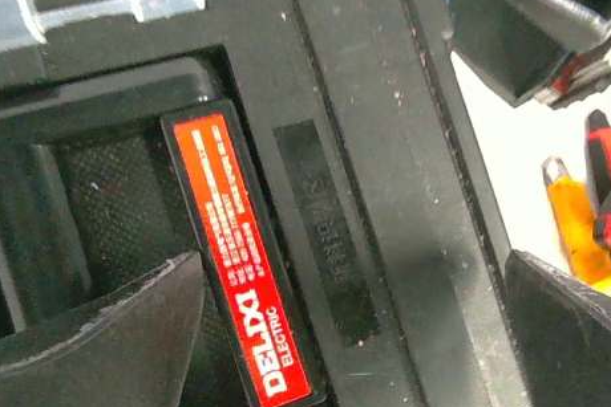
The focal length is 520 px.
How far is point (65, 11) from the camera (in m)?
0.146
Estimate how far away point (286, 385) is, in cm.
14.9
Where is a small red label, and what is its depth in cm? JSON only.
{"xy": [206, 149], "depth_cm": 14.8}
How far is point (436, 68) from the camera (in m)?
0.164
